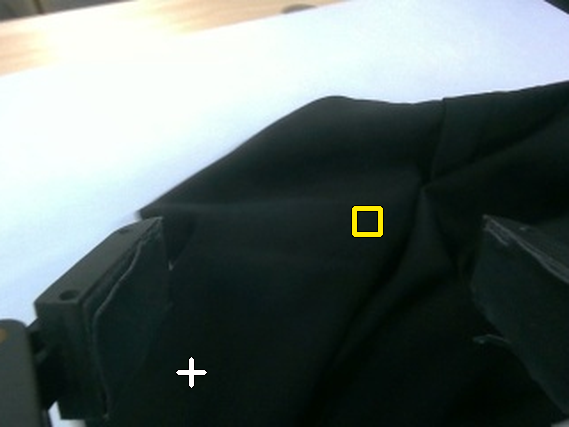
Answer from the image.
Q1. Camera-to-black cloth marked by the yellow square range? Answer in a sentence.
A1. The depth of the black cloth marked by the yellow square is 20.7 centimetres.

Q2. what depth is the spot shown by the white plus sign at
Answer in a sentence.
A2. In this image, the depth of the spot shown by the white plus sign is roughly 15.9 centimetres.

